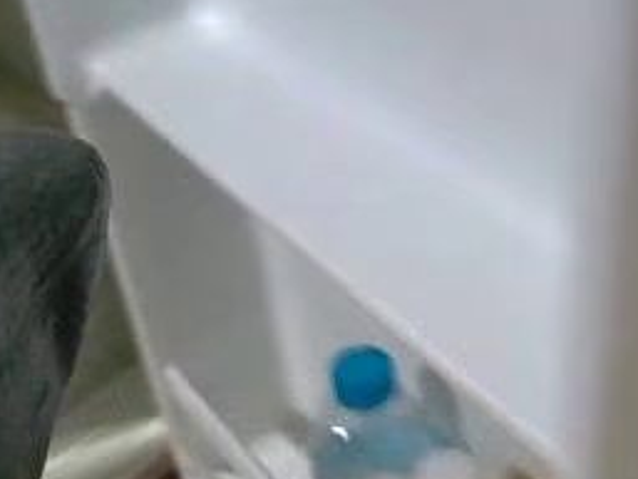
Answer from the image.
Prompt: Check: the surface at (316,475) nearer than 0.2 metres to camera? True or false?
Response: False

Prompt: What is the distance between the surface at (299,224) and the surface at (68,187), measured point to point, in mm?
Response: 285 millimetres

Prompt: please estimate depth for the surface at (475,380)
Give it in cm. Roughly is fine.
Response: 32 centimetres

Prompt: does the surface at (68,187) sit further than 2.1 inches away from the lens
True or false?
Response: True

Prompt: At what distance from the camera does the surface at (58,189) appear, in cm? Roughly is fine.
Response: 9 centimetres

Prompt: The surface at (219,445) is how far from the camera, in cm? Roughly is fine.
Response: 61 centimetres

